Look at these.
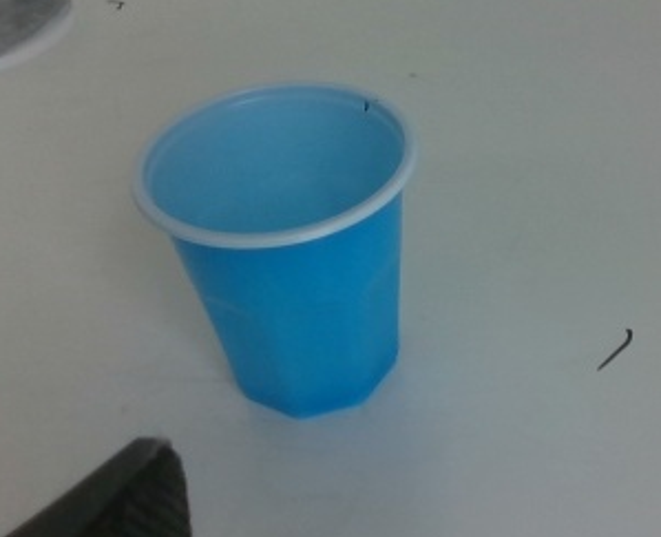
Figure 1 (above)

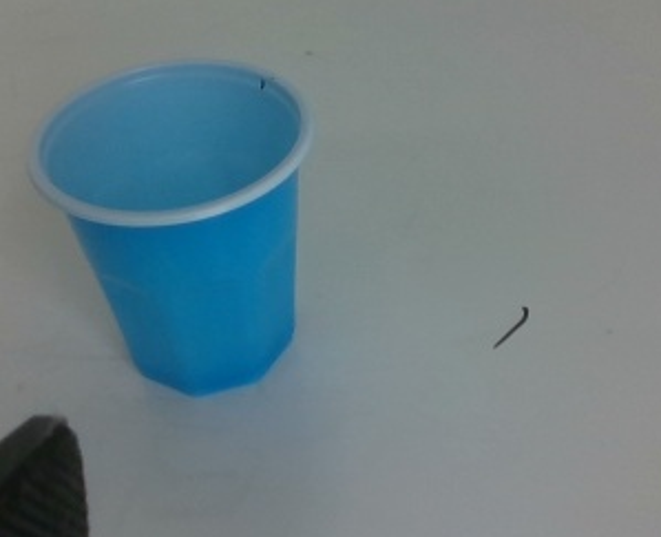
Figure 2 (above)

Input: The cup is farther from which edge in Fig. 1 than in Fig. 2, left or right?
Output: left
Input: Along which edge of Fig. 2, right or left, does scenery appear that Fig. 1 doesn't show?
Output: right
